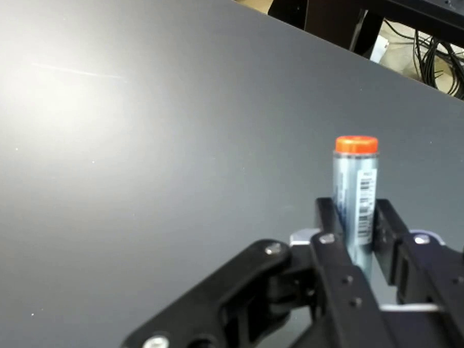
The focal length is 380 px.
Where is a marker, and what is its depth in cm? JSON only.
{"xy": [357, 192], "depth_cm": 15.7}
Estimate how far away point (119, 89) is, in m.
0.366
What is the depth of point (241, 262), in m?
0.113
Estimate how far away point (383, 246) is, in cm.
15.1
